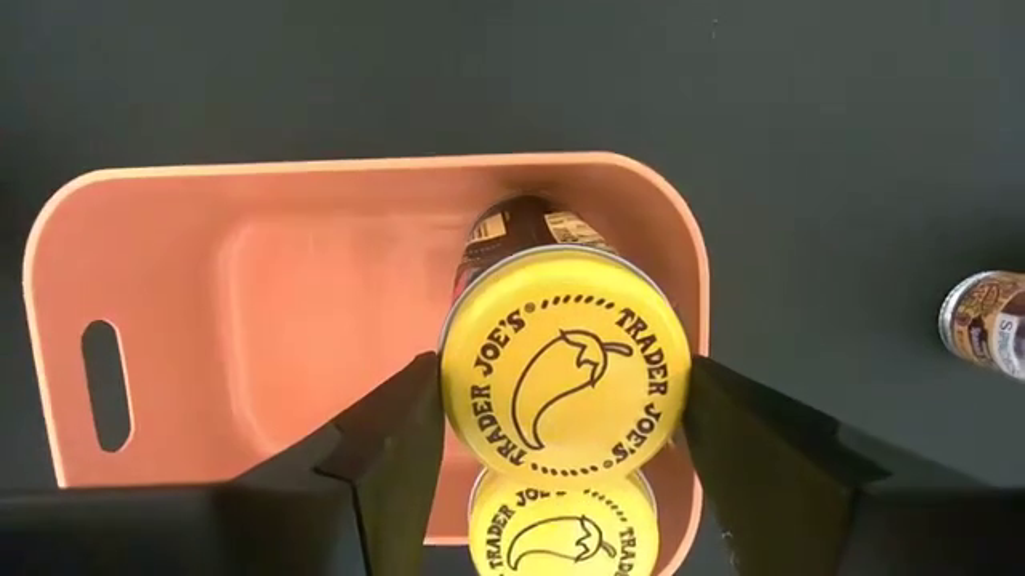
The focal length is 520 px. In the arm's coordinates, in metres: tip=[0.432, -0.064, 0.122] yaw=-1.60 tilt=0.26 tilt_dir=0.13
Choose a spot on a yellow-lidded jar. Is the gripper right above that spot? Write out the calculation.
Yellow-lidded jar: pixel (564, 368)
Going straight down, the gripper lands at: (564, 377)
Offset right in the image ≈ -0.001 m
Offset up in the image ≈ 0.006 m
Image right, in the arm's axes = (cos(yaw), sin(yaw)) = (cos(-1.60), sin(-1.60)) = (-0.029, -1.000)
Image up, in the arm's axes = (-sin(yaw), cos(yaw)) = (1.000, -0.029)
Move = offset right × image right + offset up × image up = -0.001 × (-0.029, -1.000) + 0.006 × (1.000, -0.029) = (0.006, 0.001) m
New position = tip + move = (0.432, -0.064) + (0.006, 0.001) = (0.438, -0.063) m
Distance to move = √(0.006² + 0.001²) = 0.006 m
Lined up (within 0.02 m)? 0.006 < 0.02, so yes
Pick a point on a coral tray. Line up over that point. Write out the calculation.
Coral tray: pixel (241, 304)
Going straight down, the gripper lands at: (564, 377)
Offset right in the image ≈ -0.140 m
Offset up in the image ≈ 0.000 m
Image right, in the arm's axes = (cos(yaw), sin(yaw)) = (cos(-1.60), sin(-1.60)) = (-0.029, -1.000)
Image up, in the arm's axes = (-sin(yaw), cos(yaw)) = (1.000, -0.029)
Move = offset right × image right + offset up × image up = -0.140 × (-0.029, -1.000) + 0.000 × (1.000, -0.029) = (0.004, 0.140) m
New position = tip + move = (0.432, -0.064) + (0.004, 0.140) = (0.436, 0.076) m
Distance to move = √(0.004² + 0.140²) = 0.140 m
Lined up to begin with (within 0.02 m)? 0.140 ≥ 0.02, so no
